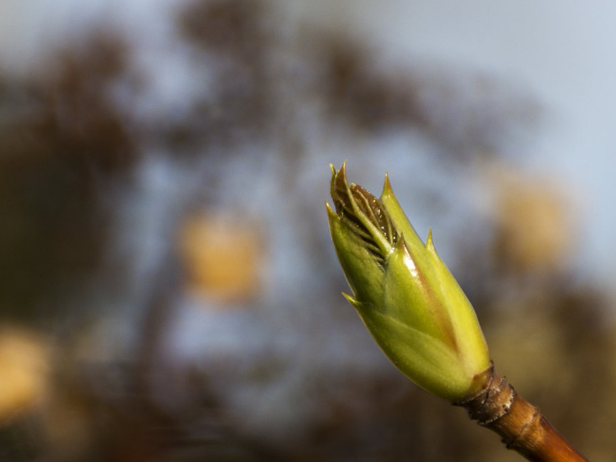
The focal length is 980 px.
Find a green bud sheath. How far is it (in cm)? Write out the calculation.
Pixel: (406, 293)
Edge pixels: (332, 167), (469, 394)
Apparent size = √((469 − 332)² + (394 − 167)²) = 265 px
True size ≈ 2.4 cm
Distance = focal length × true size ÷ apparent size = 980 × 2.4 ÷ 265 = 8.9 cm
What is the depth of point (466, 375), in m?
0.088
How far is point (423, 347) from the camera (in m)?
0.088
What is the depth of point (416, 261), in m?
0.088
